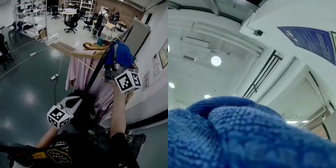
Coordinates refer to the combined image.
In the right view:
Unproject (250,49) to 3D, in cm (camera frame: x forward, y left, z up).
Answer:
(293.7, 0.5, 153.2)

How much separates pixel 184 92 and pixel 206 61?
297.8 centimetres

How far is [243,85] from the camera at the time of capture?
372.0cm

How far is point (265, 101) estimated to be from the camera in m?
1.65

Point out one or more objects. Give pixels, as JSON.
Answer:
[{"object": "blue cloth", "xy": [249, 151]}]

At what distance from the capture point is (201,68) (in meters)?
2.96

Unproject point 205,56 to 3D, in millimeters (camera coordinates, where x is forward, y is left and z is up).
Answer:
(2708, 2147, 1410)

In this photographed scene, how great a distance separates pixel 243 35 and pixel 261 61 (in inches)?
50.58

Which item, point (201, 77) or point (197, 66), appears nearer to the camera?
point (197, 66)

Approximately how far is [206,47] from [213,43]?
15.12 inches

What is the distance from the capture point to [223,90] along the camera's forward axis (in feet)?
13.98

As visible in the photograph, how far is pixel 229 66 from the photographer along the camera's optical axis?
3525mm

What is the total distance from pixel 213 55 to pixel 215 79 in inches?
54.68

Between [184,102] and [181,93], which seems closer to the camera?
[181,93]

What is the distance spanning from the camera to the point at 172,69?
2246 mm

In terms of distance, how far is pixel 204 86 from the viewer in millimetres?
3642

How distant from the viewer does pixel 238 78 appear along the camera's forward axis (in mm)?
4099

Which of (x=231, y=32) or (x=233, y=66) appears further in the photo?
(x=233, y=66)
